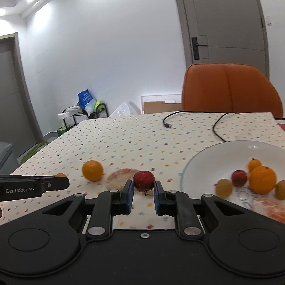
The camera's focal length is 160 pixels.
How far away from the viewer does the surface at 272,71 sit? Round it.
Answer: Approx. 43 inches
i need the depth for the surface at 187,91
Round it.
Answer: Approx. 21 inches
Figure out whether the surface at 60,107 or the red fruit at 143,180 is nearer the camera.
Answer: The red fruit at 143,180
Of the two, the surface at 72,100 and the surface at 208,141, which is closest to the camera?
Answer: The surface at 208,141
